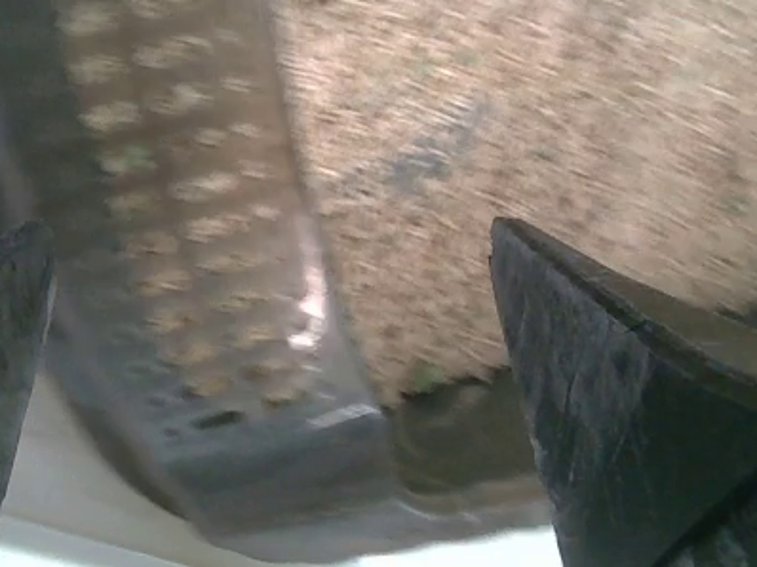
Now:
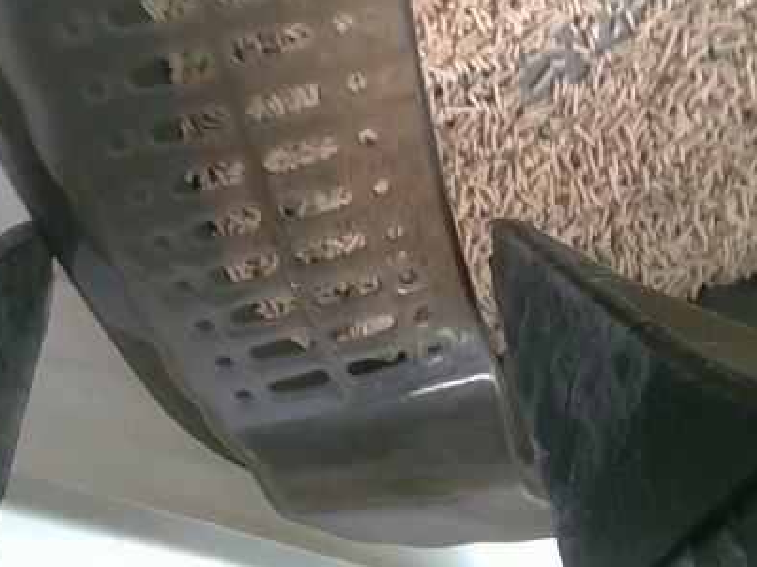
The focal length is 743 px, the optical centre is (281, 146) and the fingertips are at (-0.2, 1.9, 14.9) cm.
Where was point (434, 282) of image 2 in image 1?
[323, 334]
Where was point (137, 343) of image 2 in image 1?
[91, 388]
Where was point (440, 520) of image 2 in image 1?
[339, 537]
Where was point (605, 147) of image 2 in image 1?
[462, 230]
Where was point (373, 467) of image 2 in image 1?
[280, 491]
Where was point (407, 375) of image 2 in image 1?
[304, 411]
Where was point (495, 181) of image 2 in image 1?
[374, 259]
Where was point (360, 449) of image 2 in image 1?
[268, 476]
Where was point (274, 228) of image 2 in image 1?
[194, 287]
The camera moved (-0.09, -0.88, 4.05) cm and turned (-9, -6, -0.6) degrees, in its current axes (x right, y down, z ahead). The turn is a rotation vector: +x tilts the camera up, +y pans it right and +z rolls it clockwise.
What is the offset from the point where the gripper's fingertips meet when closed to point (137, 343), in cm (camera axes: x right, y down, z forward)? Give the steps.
Same point in image 1: (91, 388)
Lens distortion: small
Without the rotation = (91, 388) rotated by (9, 6, 0.6) degrees = (176, 259)
Parallax in y = 259 − 343 = -84 px
Pixels from centre = 259 − 146 = 113 px
Depth = (focal length × move down − pixels from centre × move ahead) ÷ parallax = (743 × (-0.88) − 113 × 4.05) ÷ (-84) = (-653.84 − 457.65) ÷ (-84) = -1111.49 ÷ (-84) = 13.2 cm
Right of the camera = (x − centre x) × depth ÷ focal length = (137 − 281) × 13.2 ÷ 743 = -2.6 cm
Down from the camera = (y − centre y) × depth ÷ focal length = (343 − 146) × 13.2 ÷ 743 = 3.5 cm
From the fingertips = (right, down, depth) − fingertips = (-2.6, 3.5, 13.2) − (-0.2, 1.9, 14.9) = (-2.4, 1.6, -1.7) cm
Would closing now pinch that exact spot? maybe
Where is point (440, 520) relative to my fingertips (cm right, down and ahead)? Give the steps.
Same point in image 1: (339, 537)
Lens distortion: small
Without the rotation = (339, 537) rotated by (9, 6, 0.6) degrees = (409, 403)
Parallax in y = 403 − 520 = -117 px
Pixels from centre = 403 − 146 = 257 px
Depth = (focal length × move down − pixels from centre × move ahead) ÷ parallax = (743 × (-0.88) − 257 × 4.05) ÷ (-117) = (-653.84 − 1040.85) ÷ (-117) = -1694.69 ÷ (-117) = 14.5 cm
Right of the camera = (x − centre x) × depth ÷ focal length = (440 − 281) × 14.5 ÷ 743 = 3.1 cm
Down from the camera = (y − centre y) × depth ÷ focal length = (520 − 146) × 14.5 ÷ 743 = 7.3 cm
From the fingertips = (right, down, depth) − fingertips = (3.1, 7.3, 14.5) − (-0.2, 1.9, 14.9) = (3.3, 5.4, -0.4) cm
Would closing now pinch that exact spot? no
